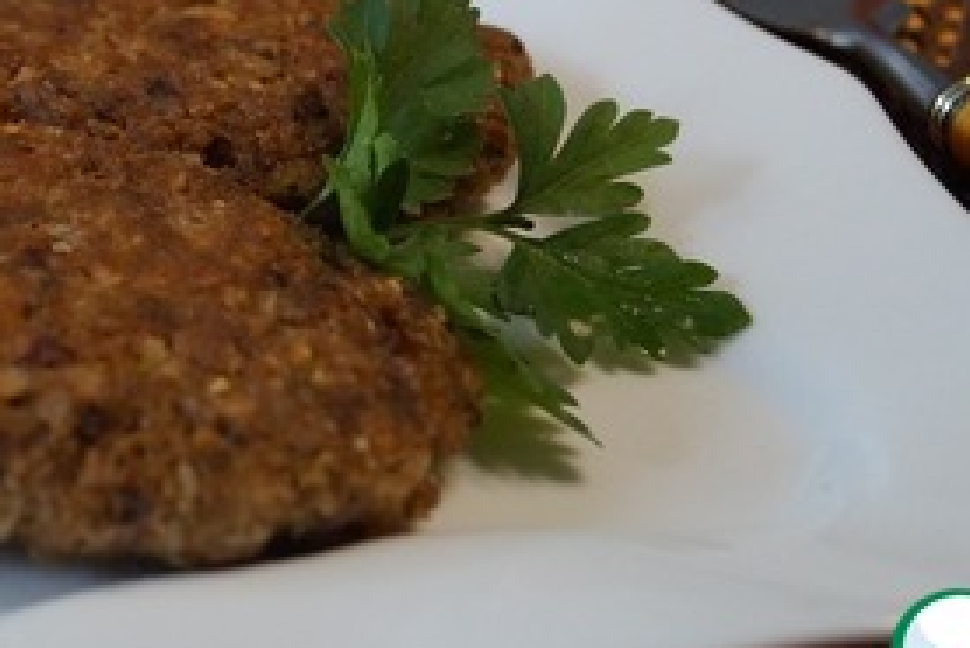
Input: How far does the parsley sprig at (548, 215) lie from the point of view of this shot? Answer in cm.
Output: 39.2 cm
